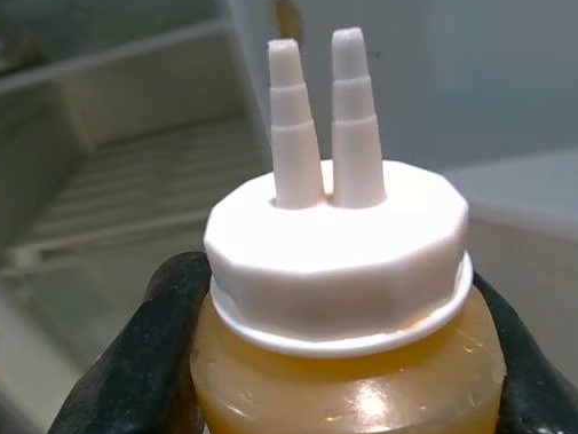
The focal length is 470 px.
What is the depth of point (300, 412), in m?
0.06
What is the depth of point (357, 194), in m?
0.06
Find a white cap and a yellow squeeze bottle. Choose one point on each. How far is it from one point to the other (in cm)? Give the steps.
White cap: pixel (340, 259), depth ~ 5.4 cm
Yellow squeeze bottle: pixel (347, 364), depth ~ 5.7 cm
Gap in the image plane ~ 1.3 cm
Depth gap = 5.7 - 5.4 = 0.3 cm
Straight-line distance = sqrt(gap in the image plane**2 + depth gap**2) = sqrt(1.3**2 + 0.3**2) = 1.3 cm
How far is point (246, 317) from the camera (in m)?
0.06
